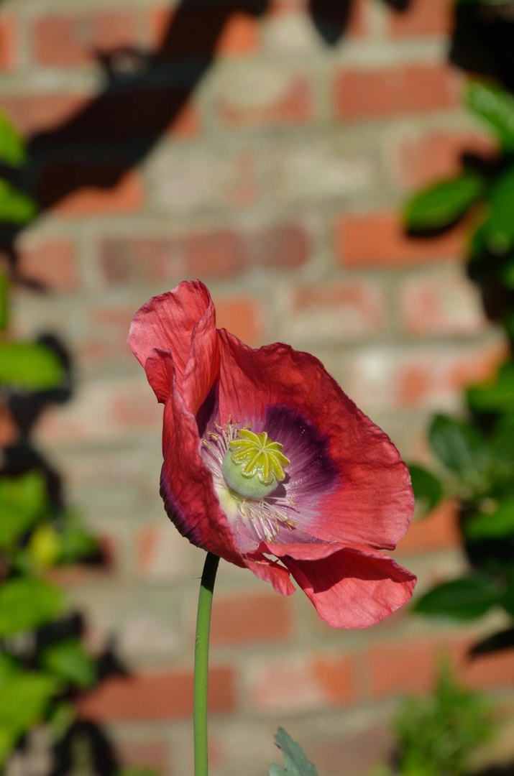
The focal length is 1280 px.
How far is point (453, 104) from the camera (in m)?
1.306
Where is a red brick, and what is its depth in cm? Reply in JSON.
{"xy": [201, 254], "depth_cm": 132.1}
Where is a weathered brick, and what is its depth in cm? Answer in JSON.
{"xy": [157, 695], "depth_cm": 140.0}
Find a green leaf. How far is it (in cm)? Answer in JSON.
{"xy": [461, 598], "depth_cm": 101.1}
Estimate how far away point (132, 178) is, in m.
1.315
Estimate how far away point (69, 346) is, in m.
1.338
